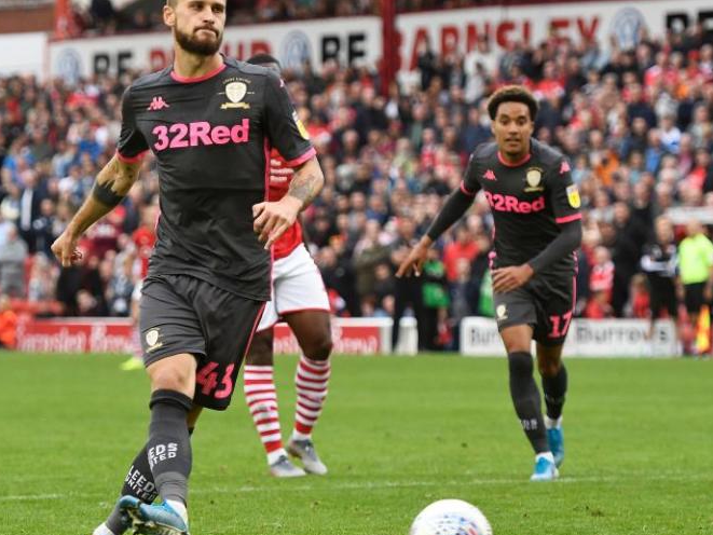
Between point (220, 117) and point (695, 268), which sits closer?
point (220, 117)

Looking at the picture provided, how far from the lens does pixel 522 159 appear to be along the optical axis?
1180 centimetres

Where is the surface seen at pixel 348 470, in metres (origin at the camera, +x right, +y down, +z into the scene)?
(-0.05, 1.36, 12.17)

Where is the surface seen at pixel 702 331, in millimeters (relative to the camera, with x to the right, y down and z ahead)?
(5094, 944, 26872)

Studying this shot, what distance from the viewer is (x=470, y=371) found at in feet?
77.6

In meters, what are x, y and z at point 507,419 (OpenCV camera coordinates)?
(1.37, 1.38, 16.55)

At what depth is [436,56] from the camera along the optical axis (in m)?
36.8

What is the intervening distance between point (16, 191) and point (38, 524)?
26.4 meters

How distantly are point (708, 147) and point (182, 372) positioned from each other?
21.3 m

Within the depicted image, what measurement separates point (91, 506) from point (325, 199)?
22.0m

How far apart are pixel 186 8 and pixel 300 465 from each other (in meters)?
5.63

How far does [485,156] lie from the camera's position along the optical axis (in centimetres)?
1199

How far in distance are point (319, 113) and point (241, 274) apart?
27.2 m

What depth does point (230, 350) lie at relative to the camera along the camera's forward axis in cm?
776

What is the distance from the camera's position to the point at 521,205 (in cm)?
1179

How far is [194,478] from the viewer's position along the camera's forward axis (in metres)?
11.7

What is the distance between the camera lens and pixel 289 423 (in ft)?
52.2

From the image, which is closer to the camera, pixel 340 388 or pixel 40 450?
pixel 40 450

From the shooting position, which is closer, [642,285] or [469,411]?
[469,411]

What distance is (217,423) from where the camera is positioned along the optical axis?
16.4 m

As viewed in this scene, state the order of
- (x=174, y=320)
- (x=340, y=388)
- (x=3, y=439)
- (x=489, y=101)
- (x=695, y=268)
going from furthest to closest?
(x=695, y=268), (x=340, y=388), (x=3, y=439), (x=489, y=101), (x=174, y=320)

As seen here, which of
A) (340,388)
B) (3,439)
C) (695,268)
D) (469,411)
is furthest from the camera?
(695,268)

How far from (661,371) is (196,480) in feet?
41.1
